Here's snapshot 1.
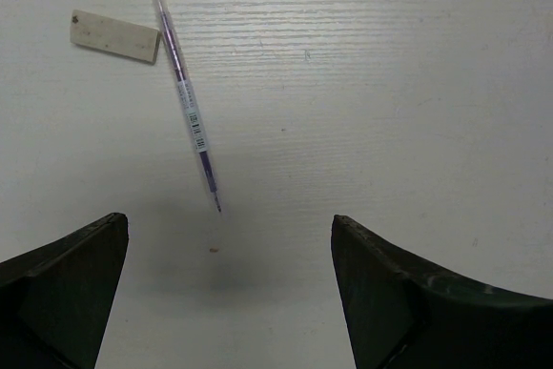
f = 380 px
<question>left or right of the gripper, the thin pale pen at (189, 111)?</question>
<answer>left</answer>
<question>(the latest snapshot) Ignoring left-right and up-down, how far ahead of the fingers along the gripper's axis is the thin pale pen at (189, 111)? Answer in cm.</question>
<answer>11.1</answer>
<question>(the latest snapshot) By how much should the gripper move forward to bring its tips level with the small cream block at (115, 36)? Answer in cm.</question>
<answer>13.6</answer>
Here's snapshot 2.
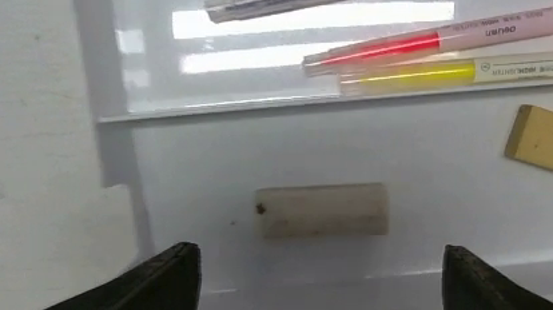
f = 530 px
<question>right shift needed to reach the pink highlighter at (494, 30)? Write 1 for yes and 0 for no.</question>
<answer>1</answer>
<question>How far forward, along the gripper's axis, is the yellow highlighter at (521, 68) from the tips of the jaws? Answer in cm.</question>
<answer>8.9</answer>
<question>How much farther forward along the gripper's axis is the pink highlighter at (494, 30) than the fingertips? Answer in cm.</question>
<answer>9.9</answer>
